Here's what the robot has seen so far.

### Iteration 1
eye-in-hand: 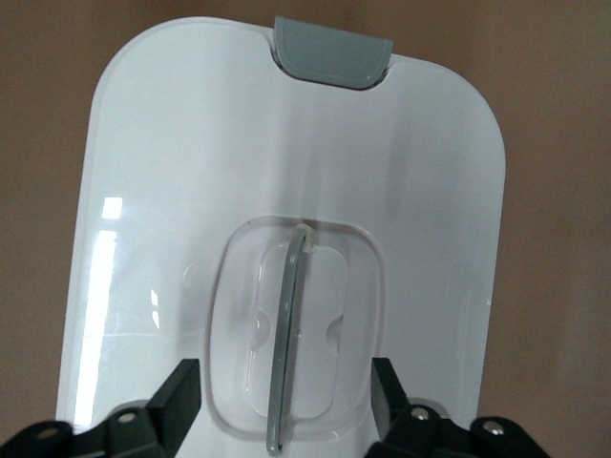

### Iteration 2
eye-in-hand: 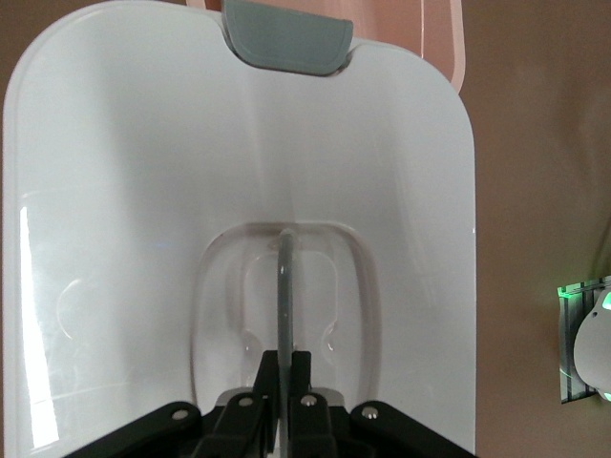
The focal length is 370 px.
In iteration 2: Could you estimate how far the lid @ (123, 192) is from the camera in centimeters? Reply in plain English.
That's 16.3 cm.

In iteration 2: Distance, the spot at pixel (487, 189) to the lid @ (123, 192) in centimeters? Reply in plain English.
Close to 48.1 cm.

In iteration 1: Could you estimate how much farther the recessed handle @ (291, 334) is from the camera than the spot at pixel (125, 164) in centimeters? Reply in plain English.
The recessed handle @ (291, 334) is 2.7 cm farther back.

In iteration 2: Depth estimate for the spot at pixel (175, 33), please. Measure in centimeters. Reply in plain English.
The spot at pixel (175, 33) sits about 16.4 cm away.

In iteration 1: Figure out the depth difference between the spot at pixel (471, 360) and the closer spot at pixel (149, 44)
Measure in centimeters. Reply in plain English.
The spot at pixel (471, 360) sits 4.3 cm further back.

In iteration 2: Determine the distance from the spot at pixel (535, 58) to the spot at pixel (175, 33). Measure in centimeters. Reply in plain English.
approx 53.4 cm

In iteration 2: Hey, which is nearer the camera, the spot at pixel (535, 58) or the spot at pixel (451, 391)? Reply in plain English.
The spot at pixel (451, 391) is closest.

